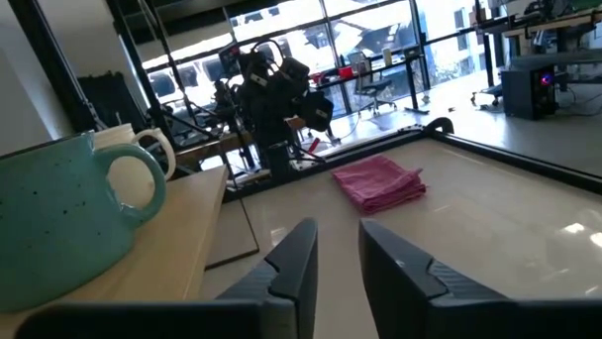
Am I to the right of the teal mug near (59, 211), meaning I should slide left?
yes
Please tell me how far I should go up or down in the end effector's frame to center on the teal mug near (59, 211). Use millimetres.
36 millimetres down
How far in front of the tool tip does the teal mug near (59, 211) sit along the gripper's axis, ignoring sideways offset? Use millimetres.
84 millimetres
